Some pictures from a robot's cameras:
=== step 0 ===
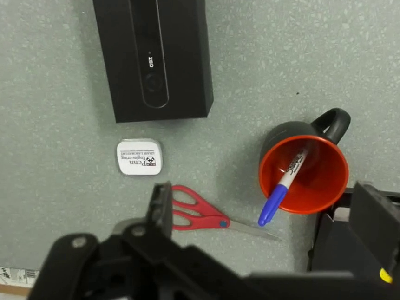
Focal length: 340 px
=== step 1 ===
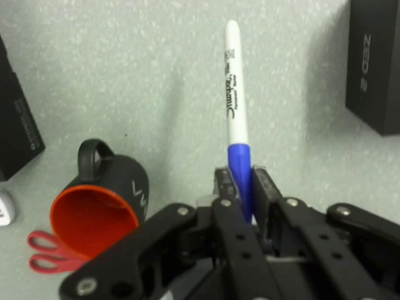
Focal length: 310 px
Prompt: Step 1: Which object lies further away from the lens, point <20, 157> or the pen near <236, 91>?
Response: point <20, 157>

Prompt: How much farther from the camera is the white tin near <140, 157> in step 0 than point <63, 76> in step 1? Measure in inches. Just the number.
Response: 5.4

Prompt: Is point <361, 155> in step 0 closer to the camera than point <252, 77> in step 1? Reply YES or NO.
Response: NO.

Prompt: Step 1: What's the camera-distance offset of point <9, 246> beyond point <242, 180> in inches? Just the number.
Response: 10.4

